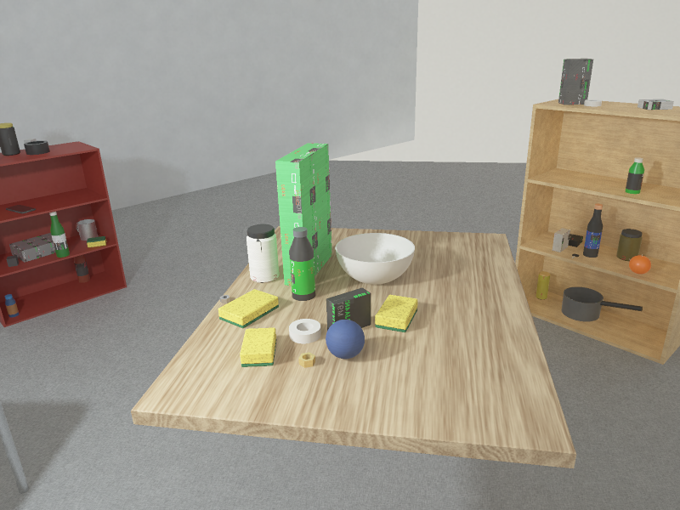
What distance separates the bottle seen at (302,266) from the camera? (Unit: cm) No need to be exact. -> 113
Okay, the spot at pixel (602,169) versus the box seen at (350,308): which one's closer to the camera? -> box seen at (350,308)
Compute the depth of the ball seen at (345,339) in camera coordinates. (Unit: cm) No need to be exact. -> 92
